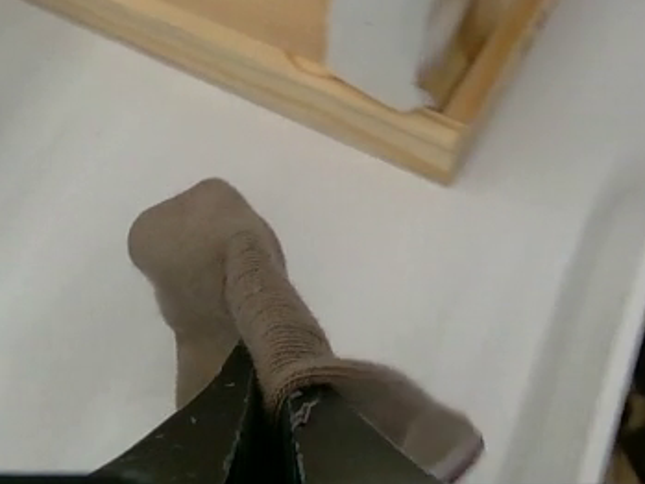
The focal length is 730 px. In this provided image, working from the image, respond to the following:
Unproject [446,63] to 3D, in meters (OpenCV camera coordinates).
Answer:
(0.079, -0.114, 0.468)

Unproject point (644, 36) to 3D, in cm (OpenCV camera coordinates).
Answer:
(22.3, -14.3, 51.0)

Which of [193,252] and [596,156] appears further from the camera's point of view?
[596,156]

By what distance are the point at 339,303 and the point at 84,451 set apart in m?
0.17

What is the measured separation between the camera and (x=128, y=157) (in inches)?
19.77

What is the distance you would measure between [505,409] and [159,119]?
30.4cm

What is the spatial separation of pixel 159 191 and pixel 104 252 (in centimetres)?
5.6

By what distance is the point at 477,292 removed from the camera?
438 millimetres

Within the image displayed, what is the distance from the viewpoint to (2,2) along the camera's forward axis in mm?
581

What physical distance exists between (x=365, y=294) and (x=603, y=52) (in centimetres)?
24.3

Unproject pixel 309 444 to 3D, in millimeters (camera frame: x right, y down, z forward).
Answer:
(-2, 25, 89)

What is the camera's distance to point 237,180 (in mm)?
487

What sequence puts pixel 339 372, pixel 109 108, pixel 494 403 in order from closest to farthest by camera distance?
pixel 339 372 → pixel 494 403 → pixel 109 108

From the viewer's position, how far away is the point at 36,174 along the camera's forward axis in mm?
503

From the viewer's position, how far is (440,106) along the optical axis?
44.4cm

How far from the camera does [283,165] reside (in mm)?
490

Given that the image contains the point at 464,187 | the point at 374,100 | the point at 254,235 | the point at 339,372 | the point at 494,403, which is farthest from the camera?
the point at 464,187

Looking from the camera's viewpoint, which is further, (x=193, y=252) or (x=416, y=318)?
(x=416, y=318)

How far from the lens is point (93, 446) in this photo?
41.5cm

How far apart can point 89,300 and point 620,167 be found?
34.8 centimetres

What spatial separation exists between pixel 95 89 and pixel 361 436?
1.620 feet

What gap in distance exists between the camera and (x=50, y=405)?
42.8cm
